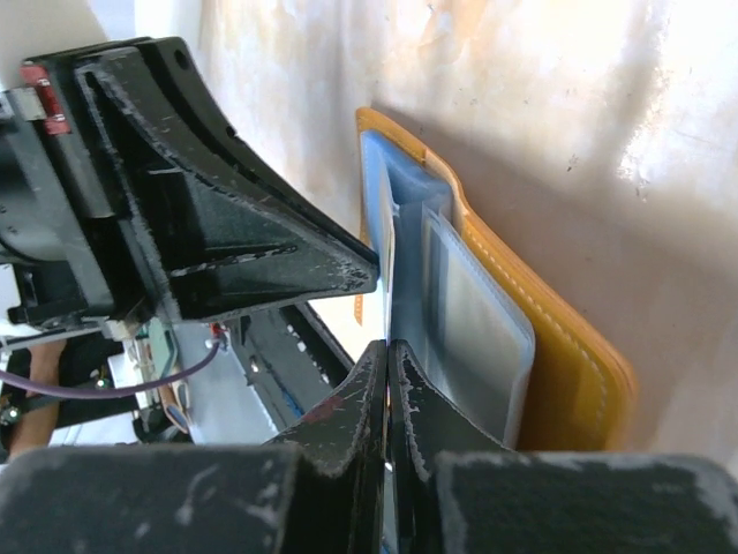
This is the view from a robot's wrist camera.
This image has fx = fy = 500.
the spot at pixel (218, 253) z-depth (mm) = 200
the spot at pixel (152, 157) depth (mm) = 177
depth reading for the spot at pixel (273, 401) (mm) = 403
